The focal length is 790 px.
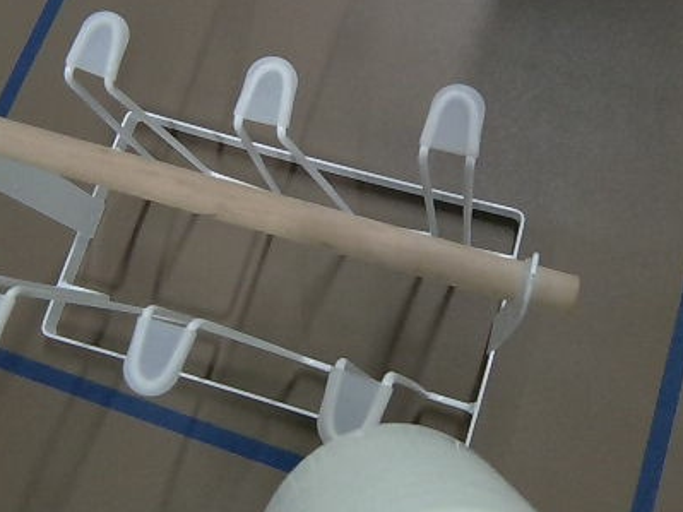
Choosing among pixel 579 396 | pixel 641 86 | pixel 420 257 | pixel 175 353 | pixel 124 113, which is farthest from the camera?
pixel 124 113

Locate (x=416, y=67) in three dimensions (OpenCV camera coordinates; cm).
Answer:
(4.3, -10.8, 44.7)

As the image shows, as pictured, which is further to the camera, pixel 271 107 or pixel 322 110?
pixel 322 110

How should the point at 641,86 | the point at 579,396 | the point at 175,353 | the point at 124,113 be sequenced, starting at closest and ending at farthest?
1. the point at 175,353
2. the point at 579,396
3. the point at 641,86
4. the point at 124,113

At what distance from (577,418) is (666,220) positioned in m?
0.115

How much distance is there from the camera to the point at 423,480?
6.43 inches

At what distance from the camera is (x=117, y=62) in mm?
294

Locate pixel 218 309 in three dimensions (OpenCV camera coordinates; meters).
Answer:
(-0.066, 0.028, 0.429)

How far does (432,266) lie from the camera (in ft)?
0.804

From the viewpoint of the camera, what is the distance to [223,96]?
0.455 metres

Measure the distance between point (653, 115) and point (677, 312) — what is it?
109mm

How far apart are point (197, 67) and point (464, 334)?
217 millimetres

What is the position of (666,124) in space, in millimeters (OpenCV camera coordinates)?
(179, -72, 425)

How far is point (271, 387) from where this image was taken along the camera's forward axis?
1.369 ft

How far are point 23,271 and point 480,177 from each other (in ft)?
0.845

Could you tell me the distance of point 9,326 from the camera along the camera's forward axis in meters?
0.439

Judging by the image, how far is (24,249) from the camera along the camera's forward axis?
0.448 m

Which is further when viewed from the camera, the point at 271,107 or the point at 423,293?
the point at 423,293

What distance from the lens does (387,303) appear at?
16.54 inches

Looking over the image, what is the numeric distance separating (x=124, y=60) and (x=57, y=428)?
0.210 meters

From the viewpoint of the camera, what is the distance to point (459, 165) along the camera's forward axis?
1.420 ft

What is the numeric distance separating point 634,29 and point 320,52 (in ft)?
0.590

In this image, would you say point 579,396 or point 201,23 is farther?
point 201,23
